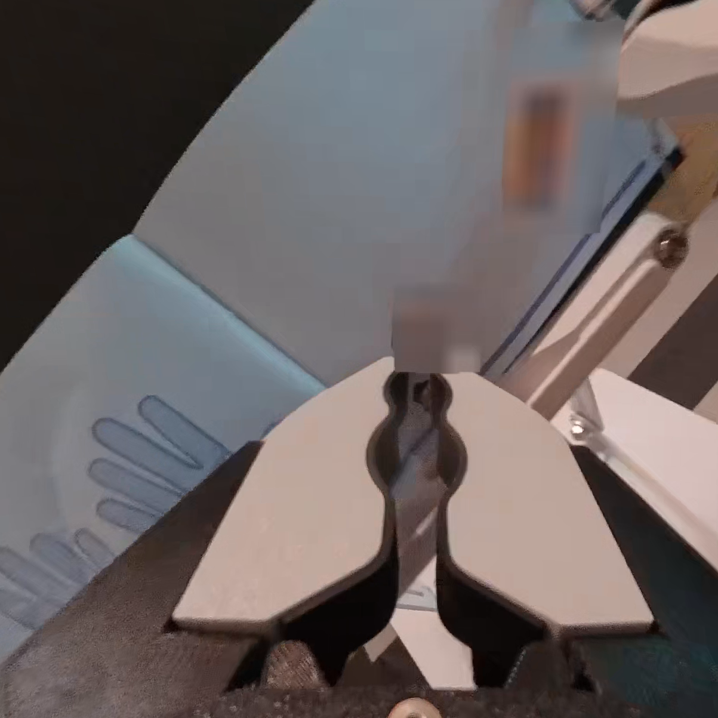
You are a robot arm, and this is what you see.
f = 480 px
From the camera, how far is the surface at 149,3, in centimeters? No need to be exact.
13 cm.

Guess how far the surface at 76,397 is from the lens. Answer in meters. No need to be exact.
0.13 m.

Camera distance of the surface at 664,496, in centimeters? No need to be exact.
24 cm.

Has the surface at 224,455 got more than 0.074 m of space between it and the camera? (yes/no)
Yes.

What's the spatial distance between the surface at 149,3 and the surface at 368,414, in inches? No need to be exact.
4 in.

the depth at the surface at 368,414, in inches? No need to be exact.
4 in.

